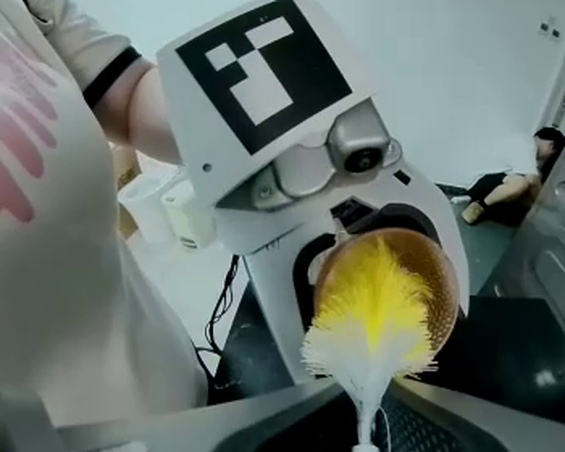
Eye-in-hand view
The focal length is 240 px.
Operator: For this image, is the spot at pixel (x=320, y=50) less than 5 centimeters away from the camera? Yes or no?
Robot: no
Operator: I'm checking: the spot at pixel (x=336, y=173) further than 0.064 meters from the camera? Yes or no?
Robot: yes
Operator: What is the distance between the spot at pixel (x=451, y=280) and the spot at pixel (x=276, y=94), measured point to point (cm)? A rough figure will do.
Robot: It's about 12 centimeters.
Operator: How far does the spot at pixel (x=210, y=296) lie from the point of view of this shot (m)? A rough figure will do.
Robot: Estimated at 1.46 meters.
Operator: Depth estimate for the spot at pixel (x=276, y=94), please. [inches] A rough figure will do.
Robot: 4 inches or so.
